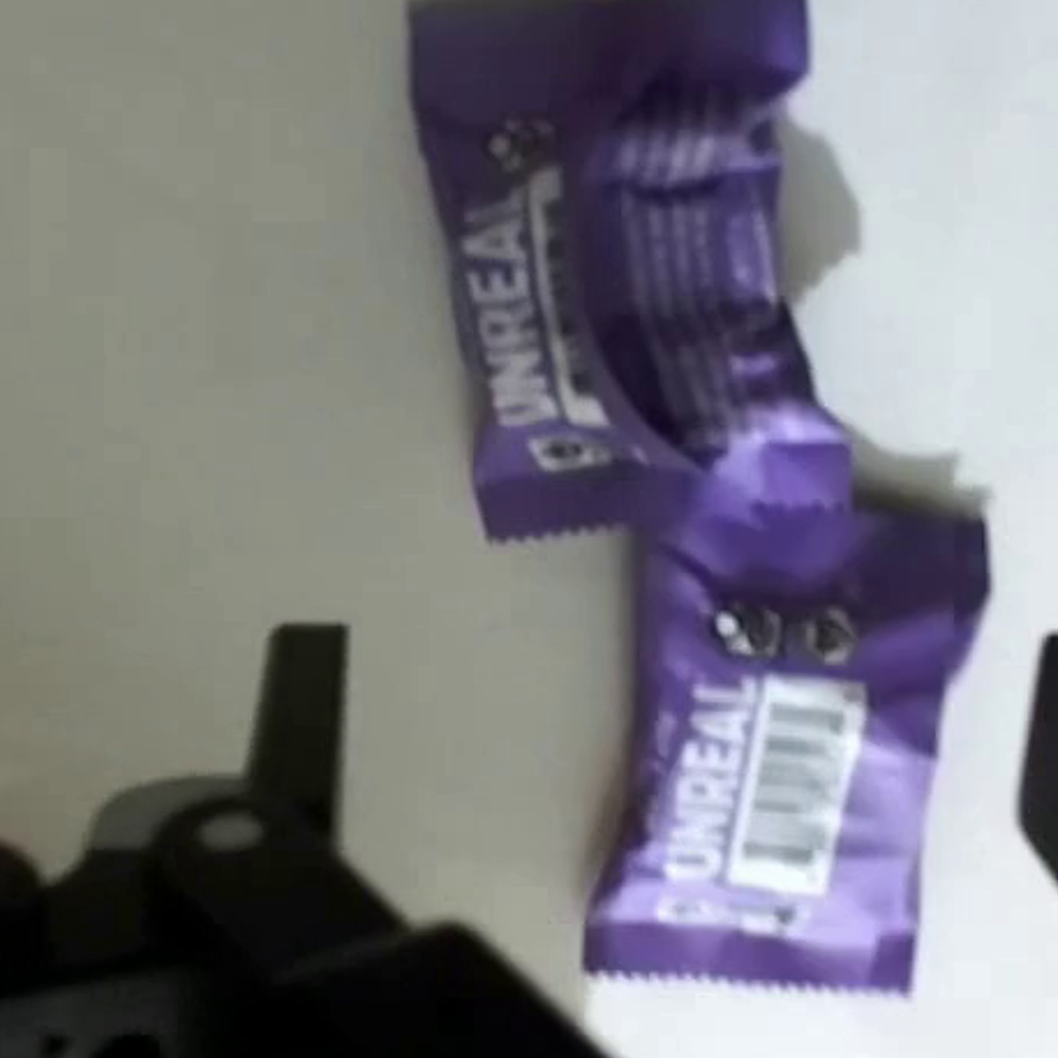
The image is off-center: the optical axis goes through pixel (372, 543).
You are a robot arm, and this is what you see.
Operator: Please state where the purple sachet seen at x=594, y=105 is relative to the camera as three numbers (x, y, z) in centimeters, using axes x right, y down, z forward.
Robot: (2.6, -5.2, 20.1)
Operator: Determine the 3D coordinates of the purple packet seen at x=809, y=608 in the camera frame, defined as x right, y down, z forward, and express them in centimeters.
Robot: (5.7, 0.9, 22.1)
